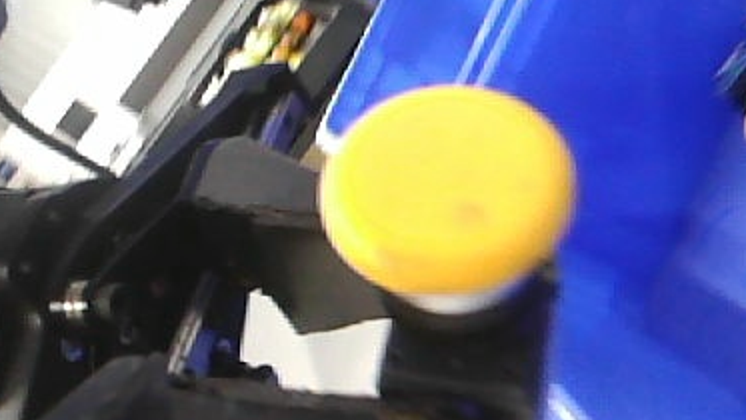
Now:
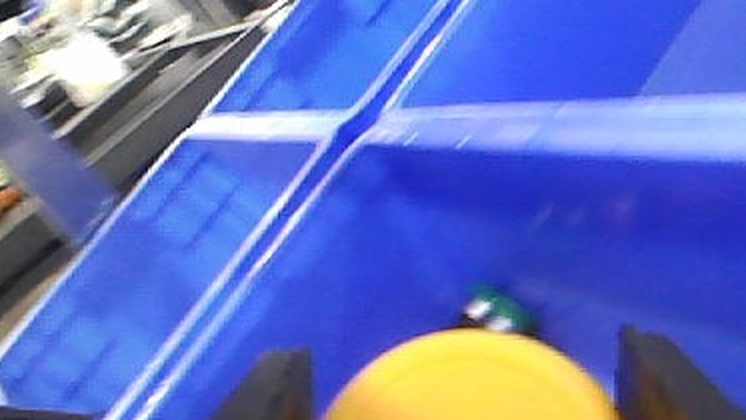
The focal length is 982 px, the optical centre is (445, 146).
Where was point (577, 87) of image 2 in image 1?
out of view
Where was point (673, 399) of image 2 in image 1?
on the gripper
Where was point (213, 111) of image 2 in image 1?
out of view
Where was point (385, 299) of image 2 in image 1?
out of view
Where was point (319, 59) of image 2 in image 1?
out of view
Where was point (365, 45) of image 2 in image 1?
out of view
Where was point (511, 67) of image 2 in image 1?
out of view
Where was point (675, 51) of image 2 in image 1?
out of view
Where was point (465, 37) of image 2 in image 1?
out of view
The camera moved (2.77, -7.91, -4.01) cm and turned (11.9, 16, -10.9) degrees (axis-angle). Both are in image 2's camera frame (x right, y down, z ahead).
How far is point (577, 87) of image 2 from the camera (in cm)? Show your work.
Same point in image 1: out of view, so can't triangulate
Depth by eye ~ 73.2 cm
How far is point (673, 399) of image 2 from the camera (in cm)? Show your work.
Same point in image 1: it moves with the camera, so can't triangulate
Depth by eye ~ 9.6 cm
